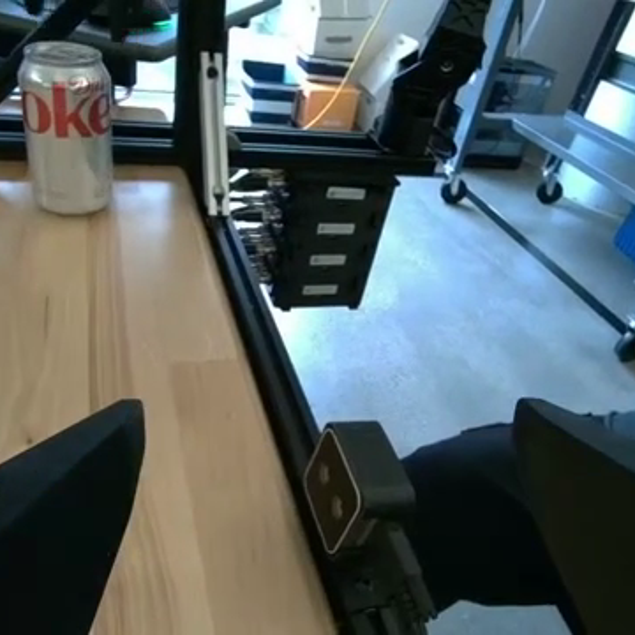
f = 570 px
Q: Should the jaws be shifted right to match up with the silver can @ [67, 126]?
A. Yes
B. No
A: B
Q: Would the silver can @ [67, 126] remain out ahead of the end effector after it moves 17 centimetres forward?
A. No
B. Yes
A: B
